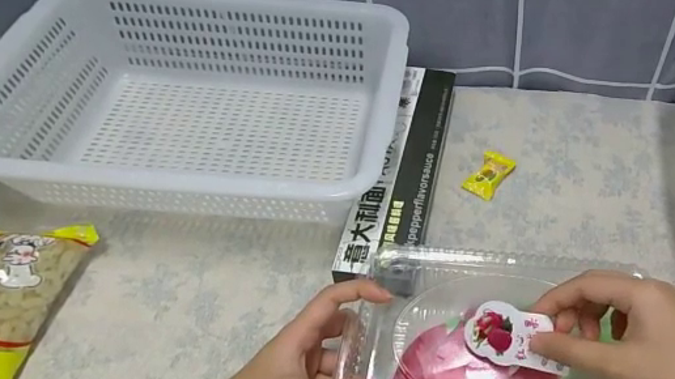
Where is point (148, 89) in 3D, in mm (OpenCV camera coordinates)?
(-191, -117, 703)

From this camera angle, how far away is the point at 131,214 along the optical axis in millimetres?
604

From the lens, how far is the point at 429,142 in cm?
58.2

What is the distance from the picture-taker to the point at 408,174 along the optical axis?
560mm

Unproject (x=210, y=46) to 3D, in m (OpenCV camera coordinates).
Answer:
(-0.126, -0.165, 0.678)

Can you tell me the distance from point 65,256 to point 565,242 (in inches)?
16.35

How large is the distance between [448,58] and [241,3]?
219 millimetres

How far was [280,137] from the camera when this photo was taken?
64.8 cm

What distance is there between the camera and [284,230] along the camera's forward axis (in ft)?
1.90

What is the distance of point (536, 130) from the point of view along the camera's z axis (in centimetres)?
62.7

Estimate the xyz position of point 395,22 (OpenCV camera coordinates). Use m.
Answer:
(0.057, -0.180, 0.597)

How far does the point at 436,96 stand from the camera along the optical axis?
2.037 ft

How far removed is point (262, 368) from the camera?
405 mm

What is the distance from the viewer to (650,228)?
0.53 m
